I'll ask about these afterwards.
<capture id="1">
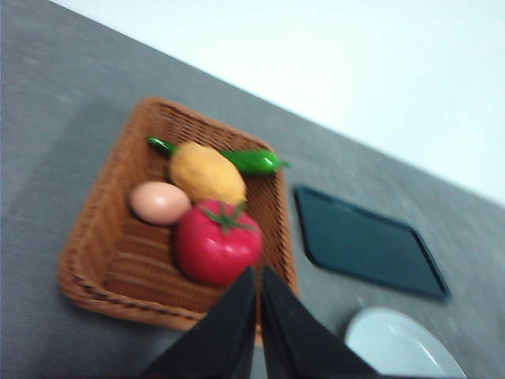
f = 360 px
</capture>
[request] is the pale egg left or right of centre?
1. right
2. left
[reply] 2
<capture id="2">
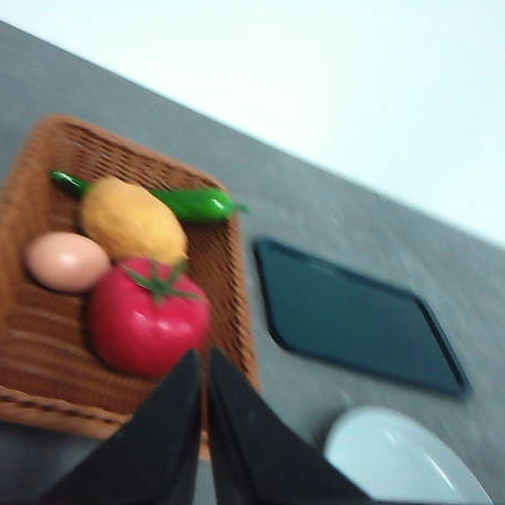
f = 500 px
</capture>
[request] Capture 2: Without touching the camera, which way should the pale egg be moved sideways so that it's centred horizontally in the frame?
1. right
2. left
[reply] 1
